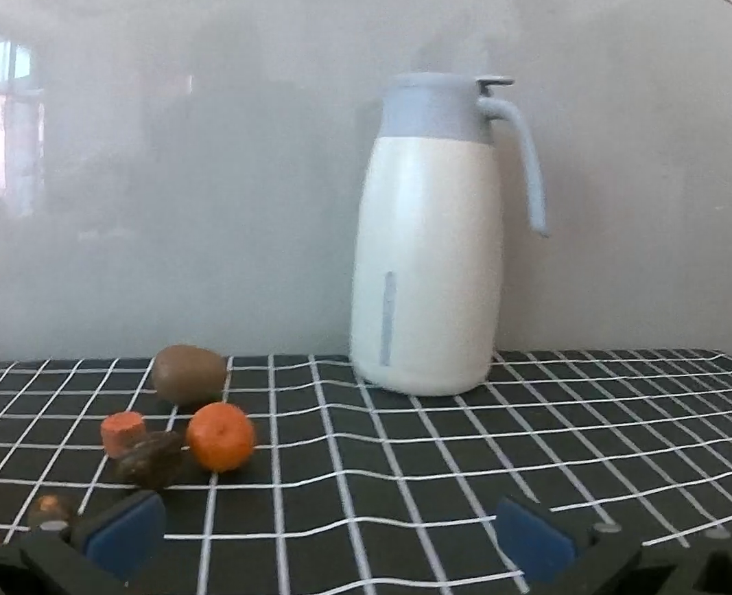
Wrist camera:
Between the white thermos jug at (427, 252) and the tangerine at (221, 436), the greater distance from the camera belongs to the white thermos jug.
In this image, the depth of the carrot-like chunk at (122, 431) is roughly 11.6 in.
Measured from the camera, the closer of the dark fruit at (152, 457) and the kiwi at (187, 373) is the dark fruit.
